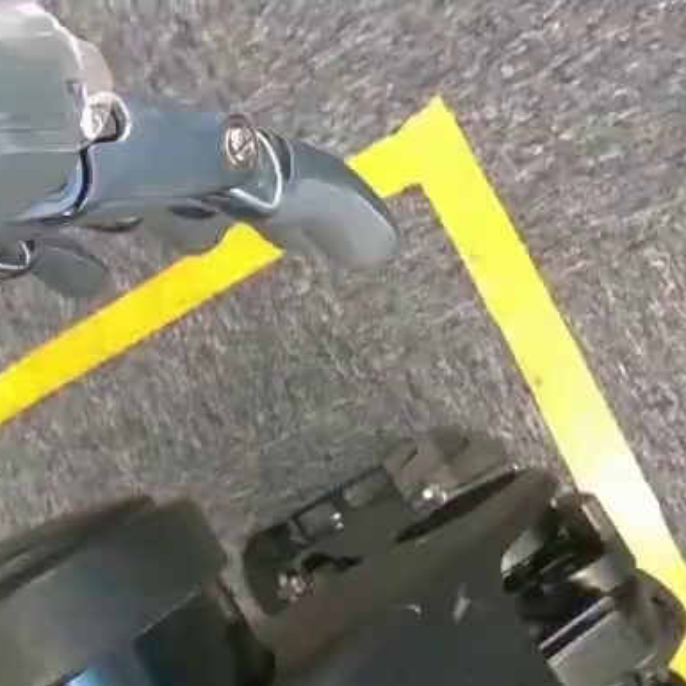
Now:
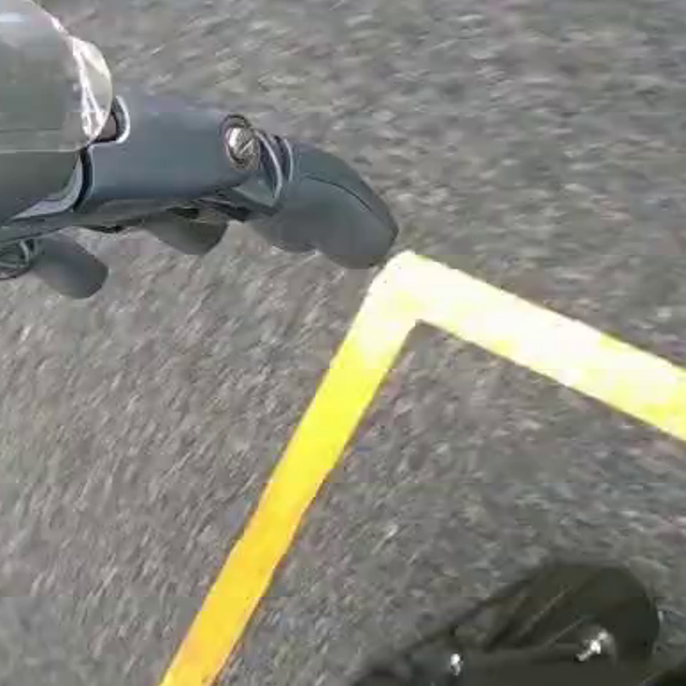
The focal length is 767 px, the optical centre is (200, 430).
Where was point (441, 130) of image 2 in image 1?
out of view
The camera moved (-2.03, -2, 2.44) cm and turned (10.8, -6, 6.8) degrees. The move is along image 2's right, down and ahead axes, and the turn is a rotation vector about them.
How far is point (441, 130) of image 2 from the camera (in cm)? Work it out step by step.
In image 1: out of view, so can't triangulate
Estimated depth: about 20.7 cm
